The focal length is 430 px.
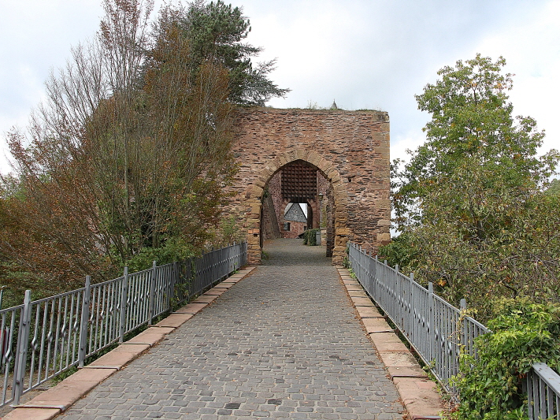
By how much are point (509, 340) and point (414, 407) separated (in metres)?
1.22

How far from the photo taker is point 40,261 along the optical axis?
7664mm

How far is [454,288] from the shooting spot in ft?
17.5

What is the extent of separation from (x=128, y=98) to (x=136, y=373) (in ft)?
16.7

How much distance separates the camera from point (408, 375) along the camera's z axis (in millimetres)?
4200

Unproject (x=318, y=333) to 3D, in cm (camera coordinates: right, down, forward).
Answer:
(55, 174, 610)

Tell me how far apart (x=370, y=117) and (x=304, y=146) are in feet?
8.94

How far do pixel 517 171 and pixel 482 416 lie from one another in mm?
12438

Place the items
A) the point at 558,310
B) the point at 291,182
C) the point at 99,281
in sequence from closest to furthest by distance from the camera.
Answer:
1. the point at 558,310
2. the point at 99,281
3. the point at 291,182

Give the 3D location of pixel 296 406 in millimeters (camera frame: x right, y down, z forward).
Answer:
(138, 1618, 3576)

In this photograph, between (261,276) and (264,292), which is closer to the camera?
(264,292)

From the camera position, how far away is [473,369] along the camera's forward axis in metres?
2.92

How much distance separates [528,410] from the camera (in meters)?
2.41

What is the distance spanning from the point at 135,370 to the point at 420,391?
2838 mm

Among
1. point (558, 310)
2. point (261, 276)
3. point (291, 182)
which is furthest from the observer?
point (291, 182)

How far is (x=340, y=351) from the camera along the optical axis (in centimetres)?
525

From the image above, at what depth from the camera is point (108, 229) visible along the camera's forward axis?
297 inches

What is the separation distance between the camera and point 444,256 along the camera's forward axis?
18.2ft

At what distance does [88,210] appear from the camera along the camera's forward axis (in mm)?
7566

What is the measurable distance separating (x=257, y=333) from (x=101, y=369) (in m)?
2.17

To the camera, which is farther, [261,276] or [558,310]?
[261,276]

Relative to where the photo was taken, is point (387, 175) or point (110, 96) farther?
point (387, 175)

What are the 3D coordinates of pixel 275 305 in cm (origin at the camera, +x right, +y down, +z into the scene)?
(-9, 180, 819)
